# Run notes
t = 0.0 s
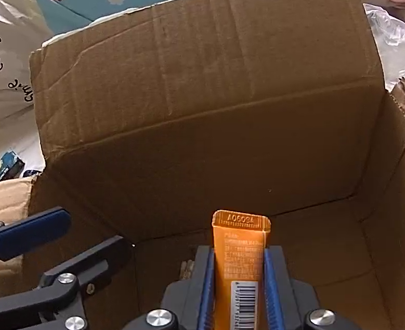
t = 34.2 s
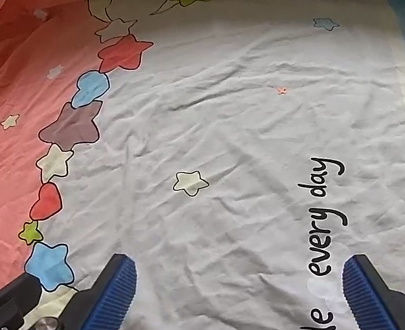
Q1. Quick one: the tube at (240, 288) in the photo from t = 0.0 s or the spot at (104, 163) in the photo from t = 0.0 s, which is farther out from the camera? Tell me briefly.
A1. Farther: the spot at (104, 163) in the photo from t = 0.0 s

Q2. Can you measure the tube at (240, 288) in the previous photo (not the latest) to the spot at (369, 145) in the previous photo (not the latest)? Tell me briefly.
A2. Close to 167 millimeters.

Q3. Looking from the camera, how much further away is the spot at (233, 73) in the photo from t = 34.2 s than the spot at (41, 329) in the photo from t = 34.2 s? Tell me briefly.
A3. My estimate is 294 millimeters.

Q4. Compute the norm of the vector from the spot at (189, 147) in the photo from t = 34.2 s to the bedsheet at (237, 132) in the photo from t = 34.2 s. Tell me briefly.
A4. Estimated: 52 millimeters.

